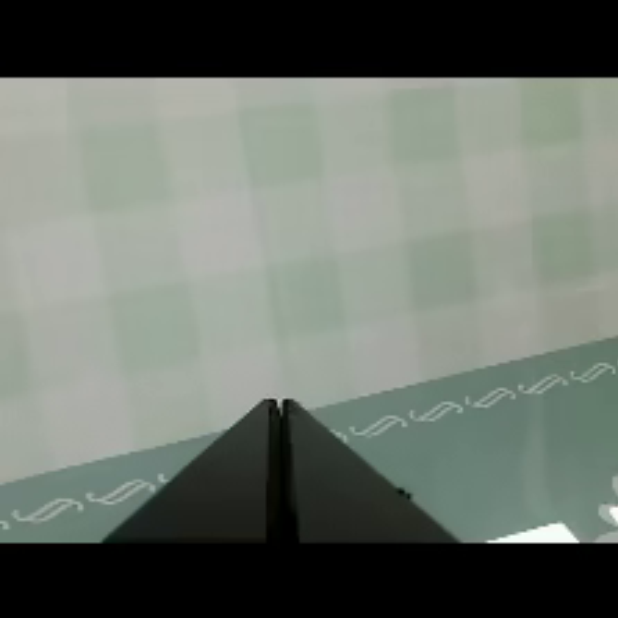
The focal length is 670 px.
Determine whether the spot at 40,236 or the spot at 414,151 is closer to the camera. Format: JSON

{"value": "spot at 40,236"}

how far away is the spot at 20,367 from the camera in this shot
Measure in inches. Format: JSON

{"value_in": 12.1}

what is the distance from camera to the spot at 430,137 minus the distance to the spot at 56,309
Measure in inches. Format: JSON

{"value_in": 2.0}

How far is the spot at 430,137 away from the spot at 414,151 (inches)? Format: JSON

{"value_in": 0.5}

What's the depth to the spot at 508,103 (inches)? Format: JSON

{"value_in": 14.6}

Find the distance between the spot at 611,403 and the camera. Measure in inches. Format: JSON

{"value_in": 16.0}

